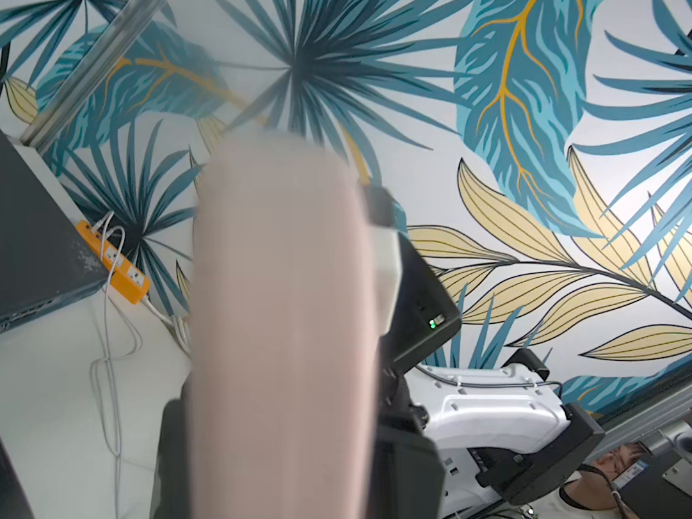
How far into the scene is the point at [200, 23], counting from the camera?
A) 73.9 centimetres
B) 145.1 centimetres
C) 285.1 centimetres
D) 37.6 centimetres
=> A) 73.9 centimetres
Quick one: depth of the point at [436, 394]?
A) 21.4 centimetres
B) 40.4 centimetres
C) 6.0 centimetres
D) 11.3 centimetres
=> B) 40.4 centimetres
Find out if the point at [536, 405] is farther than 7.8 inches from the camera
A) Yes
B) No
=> A) Yes
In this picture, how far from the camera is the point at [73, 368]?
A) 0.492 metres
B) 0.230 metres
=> A) 0.492 metres
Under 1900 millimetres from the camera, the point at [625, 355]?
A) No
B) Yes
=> B) Yes
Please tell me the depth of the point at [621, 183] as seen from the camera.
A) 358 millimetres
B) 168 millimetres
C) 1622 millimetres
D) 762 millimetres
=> D) 762 millimetres
